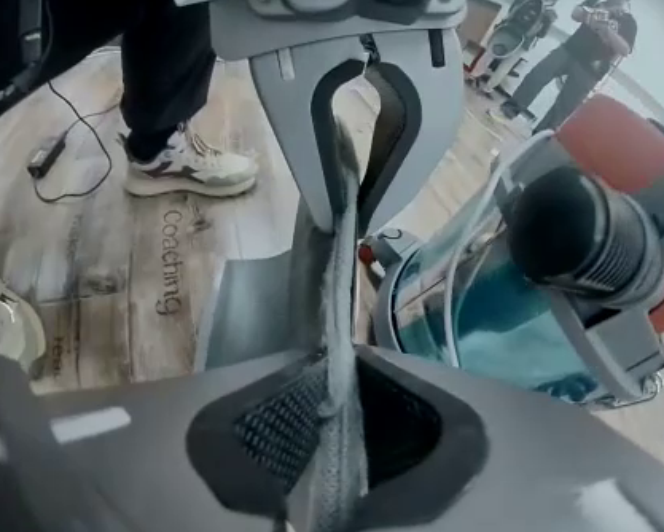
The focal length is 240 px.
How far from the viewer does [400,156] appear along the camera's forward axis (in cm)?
11.0

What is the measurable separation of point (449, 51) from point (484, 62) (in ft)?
14.362

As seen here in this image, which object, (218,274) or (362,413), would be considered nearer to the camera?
(362,413)

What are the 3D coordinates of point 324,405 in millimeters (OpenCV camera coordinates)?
(-4, 58, 94)

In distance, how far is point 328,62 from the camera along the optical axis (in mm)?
83

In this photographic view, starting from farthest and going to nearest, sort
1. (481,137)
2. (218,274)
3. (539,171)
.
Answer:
(481,137) > (218,274) > (539,171)

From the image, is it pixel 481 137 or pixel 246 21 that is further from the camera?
pixel 481 137

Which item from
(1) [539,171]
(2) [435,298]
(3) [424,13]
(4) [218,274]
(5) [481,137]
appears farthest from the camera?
(5) [481,137]

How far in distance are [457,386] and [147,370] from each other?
0.403 m

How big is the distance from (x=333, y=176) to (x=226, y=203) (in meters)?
0.411

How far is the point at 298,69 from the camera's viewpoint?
0.085 m

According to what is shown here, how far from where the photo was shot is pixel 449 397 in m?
0.064

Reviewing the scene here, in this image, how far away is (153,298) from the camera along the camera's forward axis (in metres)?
0.344

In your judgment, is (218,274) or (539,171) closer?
(539,171)

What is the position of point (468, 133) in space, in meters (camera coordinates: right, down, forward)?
(0.788, -0.749, 1.121)

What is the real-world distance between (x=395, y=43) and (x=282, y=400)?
0.145 m

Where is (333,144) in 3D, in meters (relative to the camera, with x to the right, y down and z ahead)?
(0.000, -0.062, 0.112)

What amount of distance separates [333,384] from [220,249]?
1.255ft

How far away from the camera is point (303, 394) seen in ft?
0.275

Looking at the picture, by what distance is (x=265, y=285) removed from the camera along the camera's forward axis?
400 mm

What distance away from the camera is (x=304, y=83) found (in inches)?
3.51

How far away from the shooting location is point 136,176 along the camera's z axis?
359 millimetres

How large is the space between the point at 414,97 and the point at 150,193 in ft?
1.637
